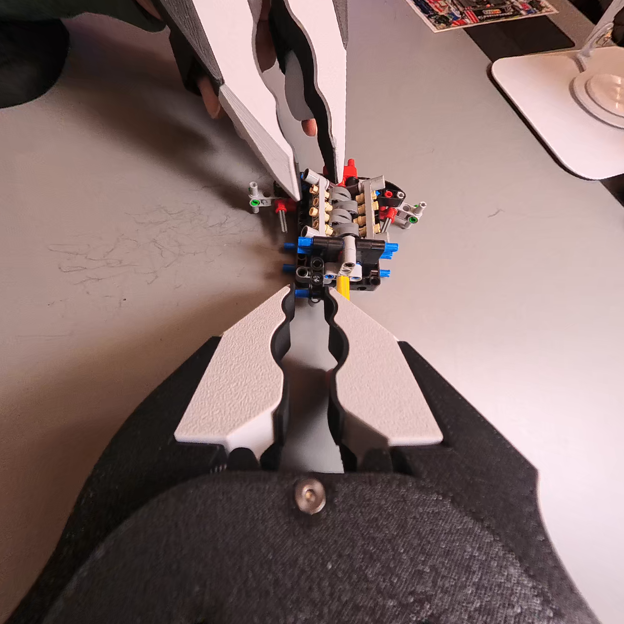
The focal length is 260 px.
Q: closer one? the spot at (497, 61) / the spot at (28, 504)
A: The spot at (28, 504).
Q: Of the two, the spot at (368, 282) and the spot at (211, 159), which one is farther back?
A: The spot at (211, 159).
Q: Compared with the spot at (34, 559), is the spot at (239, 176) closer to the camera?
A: No.
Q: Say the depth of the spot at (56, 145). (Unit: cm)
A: About 18.8 centimetres.
